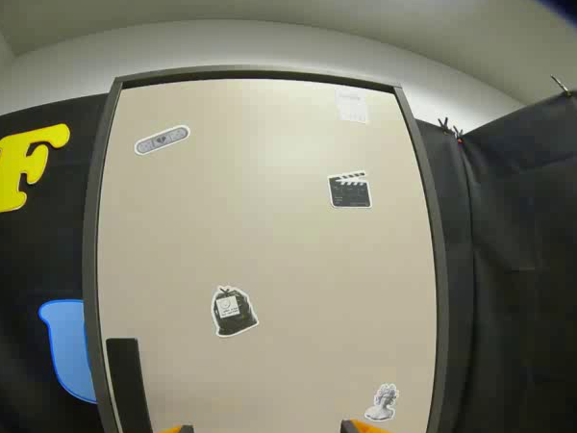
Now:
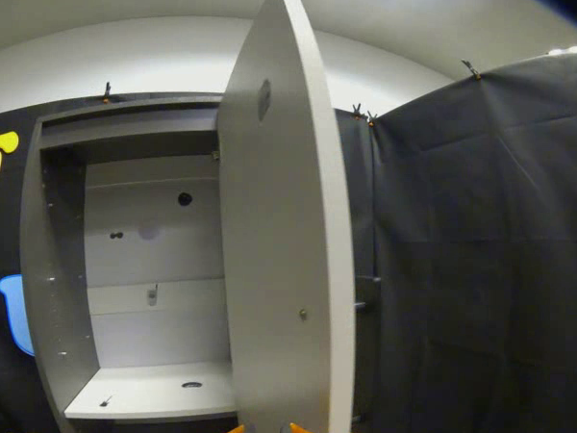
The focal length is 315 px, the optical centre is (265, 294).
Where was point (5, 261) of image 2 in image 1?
[46, 279]
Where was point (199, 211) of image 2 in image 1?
hidden
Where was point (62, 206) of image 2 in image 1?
hidden
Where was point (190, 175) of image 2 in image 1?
hidden
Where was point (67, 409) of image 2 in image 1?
out of view
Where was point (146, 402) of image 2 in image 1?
out of view
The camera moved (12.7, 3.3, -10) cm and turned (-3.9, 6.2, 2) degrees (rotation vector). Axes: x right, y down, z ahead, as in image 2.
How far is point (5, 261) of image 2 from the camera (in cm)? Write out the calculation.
Match in image 1: (46, 279)
Lens distortion: too large to triangulate
Depth by eye ≈ 66.6 cm
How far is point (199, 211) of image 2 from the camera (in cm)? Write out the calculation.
Match in image 1: hidden, so can't triangulate
Depth by eye ≈ 75.1 cm
